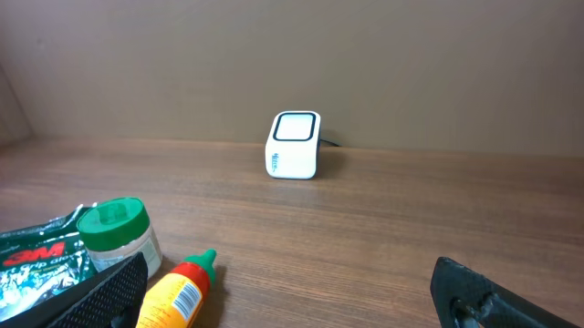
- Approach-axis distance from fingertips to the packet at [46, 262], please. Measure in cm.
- 19.4 centimeters
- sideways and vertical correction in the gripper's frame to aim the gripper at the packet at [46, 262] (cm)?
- left by 29.0 centimeters, then down by 18.1 centimeters
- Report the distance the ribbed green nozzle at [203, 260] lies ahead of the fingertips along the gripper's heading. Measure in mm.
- 170 millimeters
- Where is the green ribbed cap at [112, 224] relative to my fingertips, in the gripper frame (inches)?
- left by 7.1 inches, then down by 4.3 inches, then forward by 6.7 inches
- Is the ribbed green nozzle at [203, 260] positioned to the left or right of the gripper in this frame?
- left
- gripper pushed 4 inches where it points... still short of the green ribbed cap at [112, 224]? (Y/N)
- Y
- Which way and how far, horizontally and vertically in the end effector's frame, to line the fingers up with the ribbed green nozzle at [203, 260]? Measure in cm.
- left by 9.2 centimeters, then down by 15.3 centimeters
